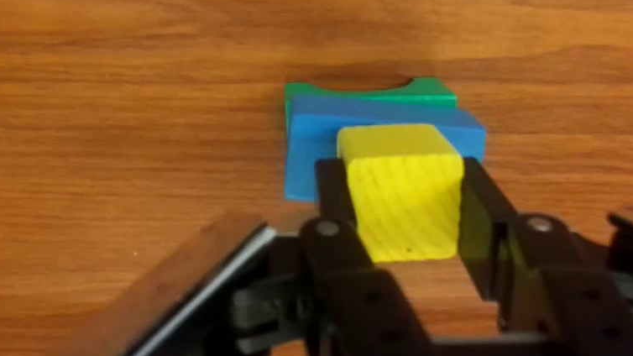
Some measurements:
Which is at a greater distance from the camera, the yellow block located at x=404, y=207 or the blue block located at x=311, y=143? blue block
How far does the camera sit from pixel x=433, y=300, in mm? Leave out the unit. 289
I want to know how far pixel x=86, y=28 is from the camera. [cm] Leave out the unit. 23.7
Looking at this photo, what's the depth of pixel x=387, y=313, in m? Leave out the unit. 0.096
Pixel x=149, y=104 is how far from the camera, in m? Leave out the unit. 0.249
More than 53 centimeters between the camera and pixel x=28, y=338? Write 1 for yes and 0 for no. 0
